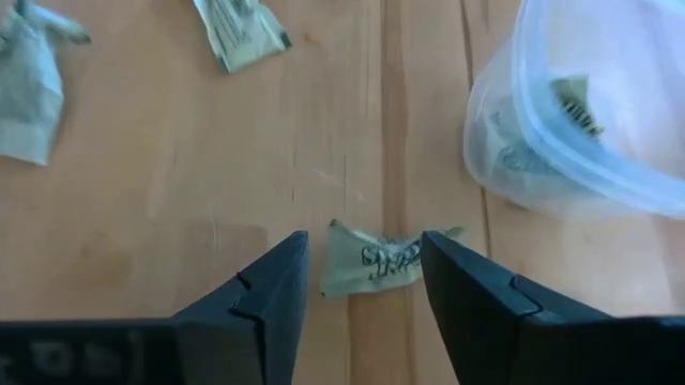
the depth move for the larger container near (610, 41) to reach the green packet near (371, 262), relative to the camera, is closer
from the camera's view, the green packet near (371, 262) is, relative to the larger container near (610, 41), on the left.
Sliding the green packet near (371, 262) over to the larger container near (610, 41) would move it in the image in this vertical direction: up.
